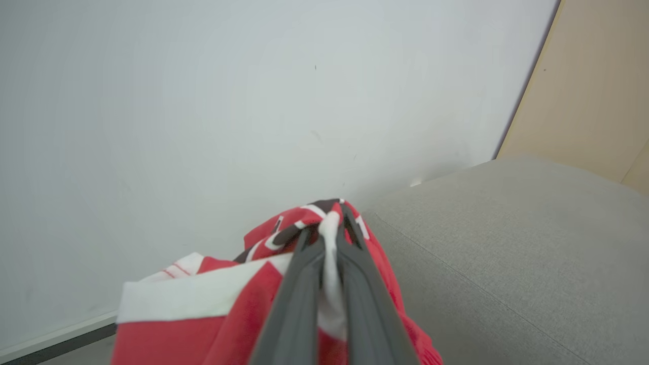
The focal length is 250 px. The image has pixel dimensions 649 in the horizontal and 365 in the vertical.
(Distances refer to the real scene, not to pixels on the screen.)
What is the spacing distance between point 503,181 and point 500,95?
2.785 feet

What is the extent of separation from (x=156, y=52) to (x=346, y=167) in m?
0.551

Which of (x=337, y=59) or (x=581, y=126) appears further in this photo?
(x=581, y=126)

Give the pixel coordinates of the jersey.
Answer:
(243, 314)

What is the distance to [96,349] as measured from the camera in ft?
1.731

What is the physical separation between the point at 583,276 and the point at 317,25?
69.4 centimetres

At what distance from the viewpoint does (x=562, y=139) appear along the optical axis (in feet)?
3.908

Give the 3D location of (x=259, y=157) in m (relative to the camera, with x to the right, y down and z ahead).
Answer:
(-0.159, -0.086, 0.602)

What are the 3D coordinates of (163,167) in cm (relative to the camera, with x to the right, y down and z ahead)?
(-32.2, -5.1, 48.4)

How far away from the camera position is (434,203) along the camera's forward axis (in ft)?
1.866

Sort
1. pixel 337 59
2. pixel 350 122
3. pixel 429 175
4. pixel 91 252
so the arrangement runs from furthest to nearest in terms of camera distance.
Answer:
pixel 429 175, pixel 350 122, pixel 337 59, pixel 91 252

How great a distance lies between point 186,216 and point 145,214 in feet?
0.260

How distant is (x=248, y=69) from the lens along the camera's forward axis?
499 mm

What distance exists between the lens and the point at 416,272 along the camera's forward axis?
46.5 centimetres

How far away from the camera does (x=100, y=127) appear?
0.399 metres

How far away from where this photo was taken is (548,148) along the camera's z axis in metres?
1.244

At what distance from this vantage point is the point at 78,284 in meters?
0.477

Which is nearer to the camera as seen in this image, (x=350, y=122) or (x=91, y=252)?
(x=91, y=252)
